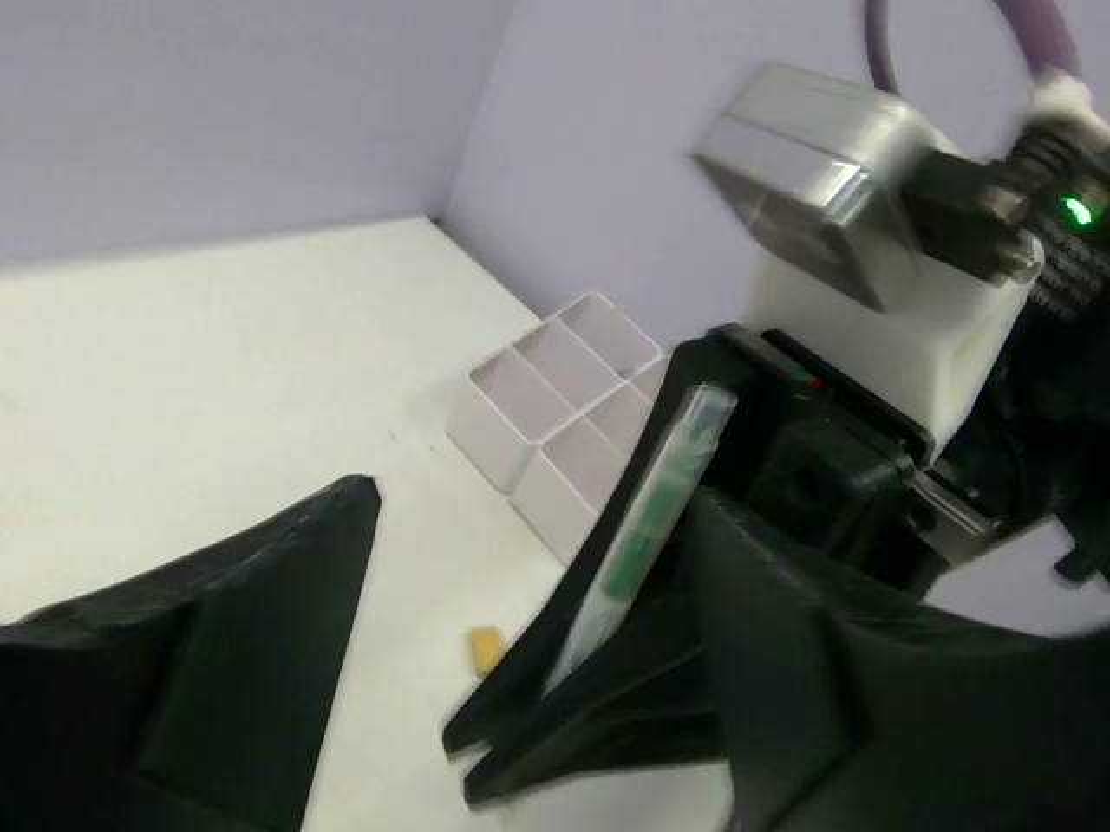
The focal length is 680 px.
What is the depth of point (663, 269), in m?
0.762
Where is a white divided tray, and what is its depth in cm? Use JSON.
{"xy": [548, 416], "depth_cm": 59.9}
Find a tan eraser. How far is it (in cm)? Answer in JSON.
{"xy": [488, 642], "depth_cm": 49.1}
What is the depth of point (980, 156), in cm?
55.4
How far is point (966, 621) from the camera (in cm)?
7.6
